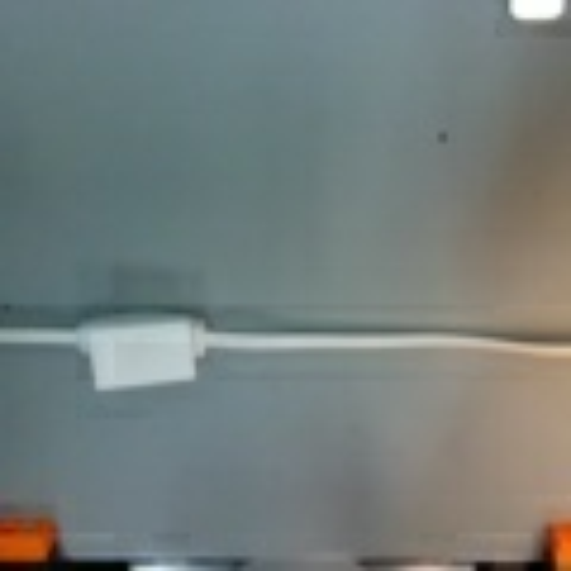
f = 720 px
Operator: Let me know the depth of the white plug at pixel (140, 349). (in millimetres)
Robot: 321 millimetres
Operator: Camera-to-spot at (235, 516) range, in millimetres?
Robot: 387 millimetres
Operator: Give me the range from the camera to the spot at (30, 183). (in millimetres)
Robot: 317 millimetres
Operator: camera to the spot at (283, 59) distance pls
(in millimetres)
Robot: 298 millimetres
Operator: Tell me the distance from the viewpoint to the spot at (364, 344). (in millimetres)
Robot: 345 millimetres
